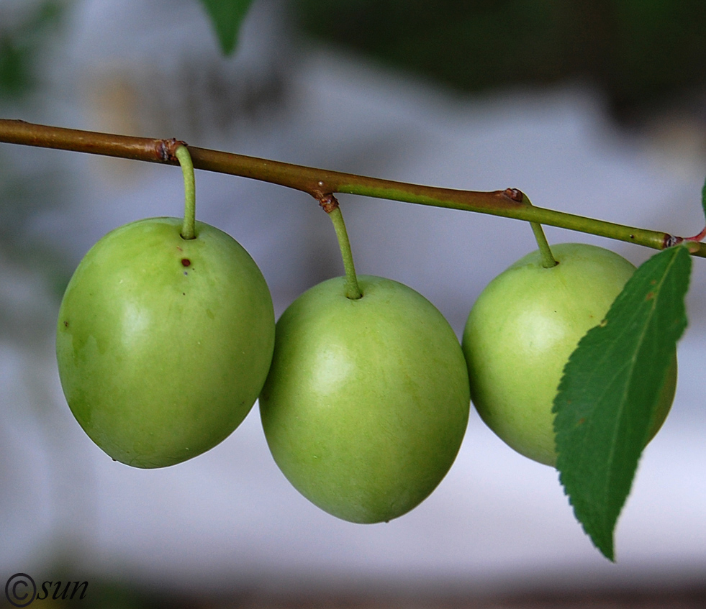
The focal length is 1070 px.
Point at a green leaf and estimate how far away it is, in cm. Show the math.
Pixel: (618, 392)
Endpoints: (579, 521), (666, 249)
Span in the image = sqrt((666 - 579)^2 + (521 - 249)^2) = 286 px
Real span ≈ 3.9 cm
Distance from the camera = focal length * real span / span in the image = 1070 * 3.9 / 286 = 14.6 cm
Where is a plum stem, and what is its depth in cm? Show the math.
Pixel: (343, 245)
Endpoints: (329, 194), (357, 299)
Span in the image = sqrt((357 - 329)^2 + (299 - 194)^2) = 109 px
Real span ≈ 1.8 cm
Distance from the camera = focal length * real span / span in the image = 1070 * 1.8 / 109 = 17.7 cm
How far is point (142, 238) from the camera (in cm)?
16.1
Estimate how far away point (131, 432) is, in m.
0.16
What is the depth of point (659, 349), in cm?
14.3
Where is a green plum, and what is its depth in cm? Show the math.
Pixel: (164, 341)
Endpoints: (136, 466), (196, 222)
Span in the image = sqrt((196 - 136)^2 + (466 - 222)^2) = 251 px
Real span ≈ 3.8 cm
Distance from the camera = focal length * real span / span in the image = 1070 * 3.8 / 251 = 16.2 cm
